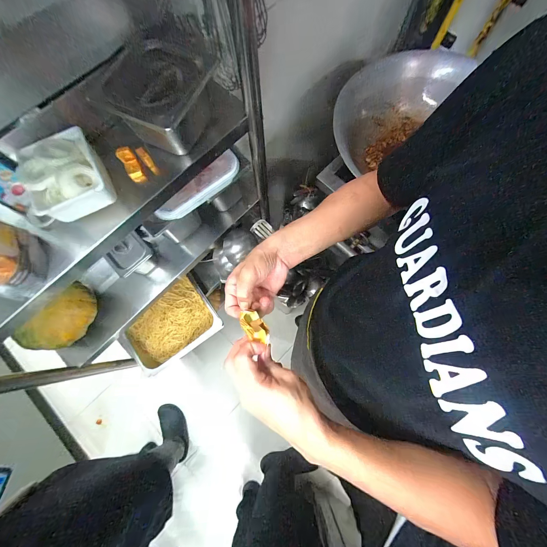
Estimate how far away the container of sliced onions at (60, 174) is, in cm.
42.0
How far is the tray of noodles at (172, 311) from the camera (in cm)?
98.2
